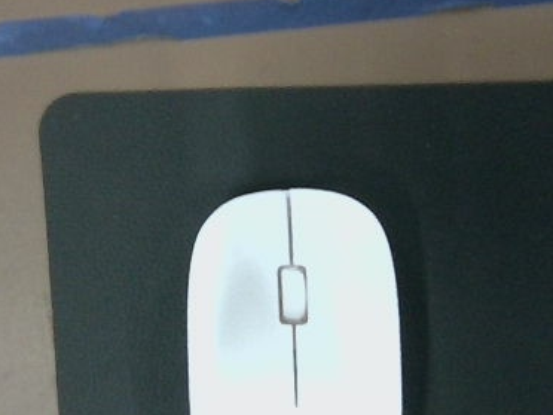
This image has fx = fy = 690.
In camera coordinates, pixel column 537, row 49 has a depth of 20.0 centimeters.
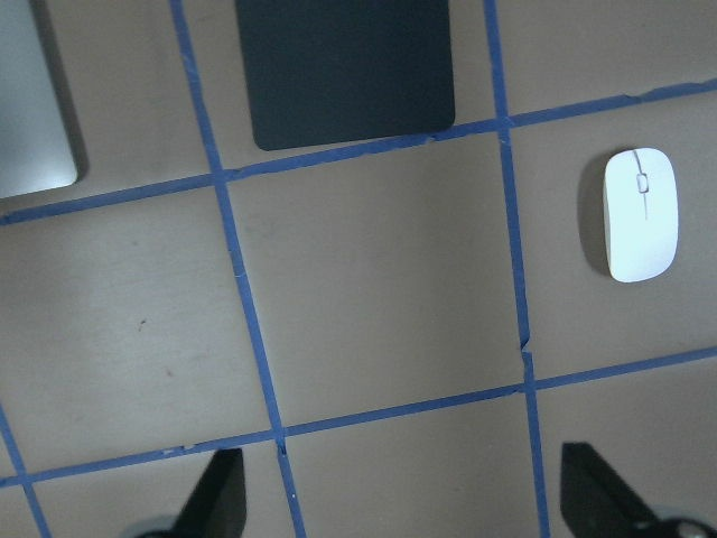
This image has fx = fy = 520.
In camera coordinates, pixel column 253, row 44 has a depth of 40.9 centimeters.
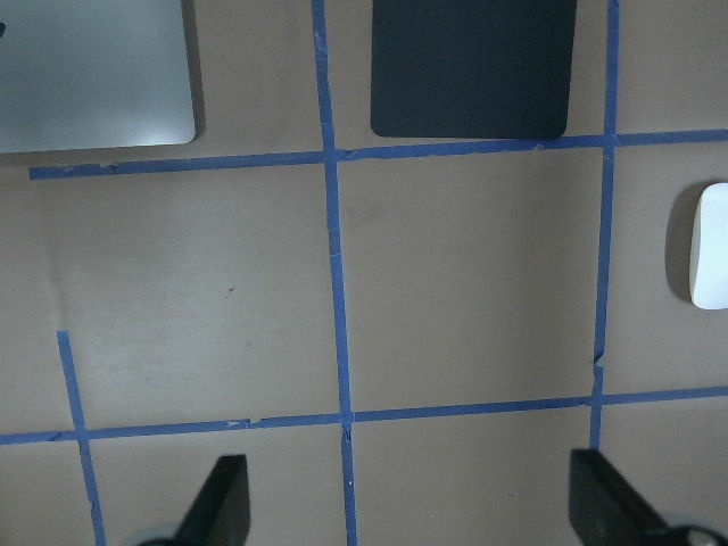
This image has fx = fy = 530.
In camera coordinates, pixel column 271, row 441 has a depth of 50.1 centimeters.
